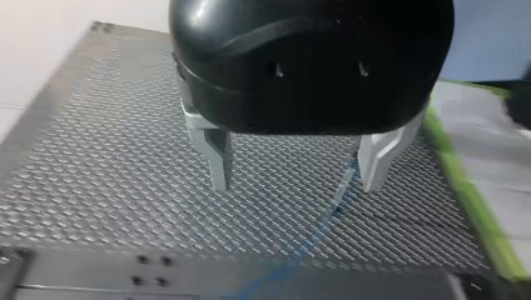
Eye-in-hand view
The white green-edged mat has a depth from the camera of 81.6 centimetres.
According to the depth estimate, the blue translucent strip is 51.1 centimetres from the camera.
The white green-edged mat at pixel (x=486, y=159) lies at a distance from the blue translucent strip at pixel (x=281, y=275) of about 56.4 centimetres.
